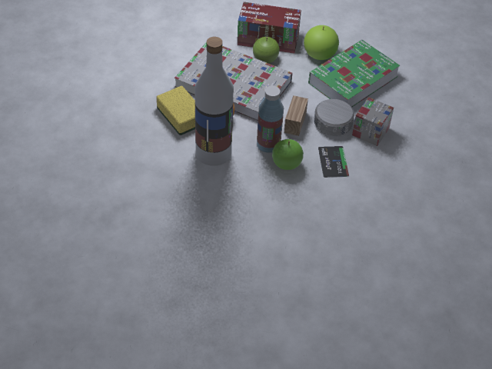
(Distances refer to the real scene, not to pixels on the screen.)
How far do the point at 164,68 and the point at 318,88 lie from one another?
356 millimetres

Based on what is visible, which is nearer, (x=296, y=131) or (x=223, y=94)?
(x=223, y=94)

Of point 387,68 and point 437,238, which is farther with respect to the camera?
point 387,68

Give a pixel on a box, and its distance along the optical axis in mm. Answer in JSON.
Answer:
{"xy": [268, 25], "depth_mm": 2033}

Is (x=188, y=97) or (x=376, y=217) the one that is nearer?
(x=376, y=217)

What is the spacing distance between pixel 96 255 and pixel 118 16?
0.714 metres

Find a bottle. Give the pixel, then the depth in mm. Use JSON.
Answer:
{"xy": [214, 108], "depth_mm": 1718}

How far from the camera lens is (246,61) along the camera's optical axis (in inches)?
79.46

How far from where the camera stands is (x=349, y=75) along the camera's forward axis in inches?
78.19

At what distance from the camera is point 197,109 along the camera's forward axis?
5.714 ft

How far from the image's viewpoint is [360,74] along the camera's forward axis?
199.1cm

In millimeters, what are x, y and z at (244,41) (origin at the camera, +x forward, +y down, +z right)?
(2080, -336, -3)

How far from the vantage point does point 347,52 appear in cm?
203.7

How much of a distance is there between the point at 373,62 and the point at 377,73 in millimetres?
36

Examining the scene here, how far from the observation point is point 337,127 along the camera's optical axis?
6.190ft

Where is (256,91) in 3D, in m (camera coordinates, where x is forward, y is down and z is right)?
(1.955, -0.206, 0.023)

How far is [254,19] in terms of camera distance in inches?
80.37

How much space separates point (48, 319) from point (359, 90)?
0.837m

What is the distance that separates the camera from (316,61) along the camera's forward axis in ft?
6.777
